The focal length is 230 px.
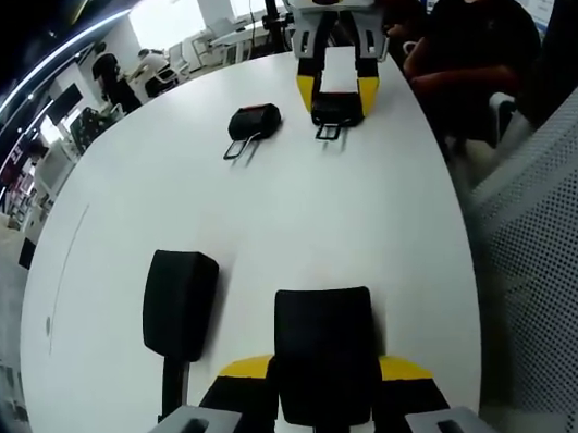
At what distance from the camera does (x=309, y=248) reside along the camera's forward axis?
159mm

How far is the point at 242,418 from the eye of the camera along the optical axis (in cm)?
4.9

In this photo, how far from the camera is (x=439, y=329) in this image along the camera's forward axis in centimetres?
10.7

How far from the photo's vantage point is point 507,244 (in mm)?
115

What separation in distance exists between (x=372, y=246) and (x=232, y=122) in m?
0.20

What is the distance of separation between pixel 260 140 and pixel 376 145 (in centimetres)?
12.2

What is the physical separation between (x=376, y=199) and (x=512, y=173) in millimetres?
120

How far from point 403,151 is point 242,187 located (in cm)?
15.4

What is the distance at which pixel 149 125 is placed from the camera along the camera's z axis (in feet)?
1.35

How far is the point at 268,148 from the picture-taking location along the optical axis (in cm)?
23.4

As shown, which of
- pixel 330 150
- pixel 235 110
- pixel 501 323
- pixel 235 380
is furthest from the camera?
pixel 235 110

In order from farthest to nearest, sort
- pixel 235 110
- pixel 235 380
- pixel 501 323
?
pixel 235 110
pixel 501 323
pixel 235 380

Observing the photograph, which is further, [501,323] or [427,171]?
[427,171]

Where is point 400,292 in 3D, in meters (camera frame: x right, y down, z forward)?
(0.069, 0.047, 0.127)

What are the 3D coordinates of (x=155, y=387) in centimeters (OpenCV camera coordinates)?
(-11.5, 12.9, 12.4)

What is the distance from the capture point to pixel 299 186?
0.634ft

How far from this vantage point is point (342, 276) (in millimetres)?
143

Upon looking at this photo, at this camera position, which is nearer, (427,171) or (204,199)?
(427,171)

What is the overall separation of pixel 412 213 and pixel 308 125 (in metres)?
0.15

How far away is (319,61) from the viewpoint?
0.21 metres

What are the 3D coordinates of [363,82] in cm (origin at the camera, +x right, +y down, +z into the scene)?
(7.1, -14.4, 20.4)

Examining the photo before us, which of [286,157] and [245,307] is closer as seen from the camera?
[245,307]

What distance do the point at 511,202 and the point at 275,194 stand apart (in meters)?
0.20
